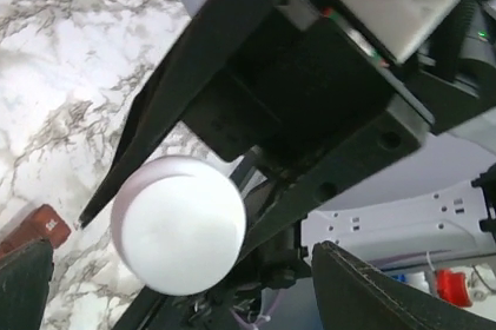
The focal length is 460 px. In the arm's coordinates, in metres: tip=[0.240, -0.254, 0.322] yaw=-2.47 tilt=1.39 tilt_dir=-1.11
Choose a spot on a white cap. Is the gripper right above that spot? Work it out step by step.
White cap: pixel (179, 217)
Going straight down, the gripper lands at: (180, 248)
Offset right in the image ≈ -0.005 m
Offset up in the image ≈ 0.008 m
Image right, in the arm's axes = (cos(yaw), sin(yaw)) = (cos(-2.47), sin(-2.47)) = (-0.783, -0.622)
Image up, in the arm's axes = (-sin(yaw), cos(yaw)) = (0.622, -0.783)
Move = offset right · image right + offset up · image up = -0.005 · (-0.783, -0.622) + 0.008 · (0.622, -0.783) = (0.009, -0.003) m
New position = tip + move = (0.240, -0.254) + (0.009, -0.003) = (0.249, -0.257) m
Length of the move = √(0.009² + (-0.003)²) = 0.009 m
Lined up (within 0.02 m)? 0.009 < 0.02, so yes
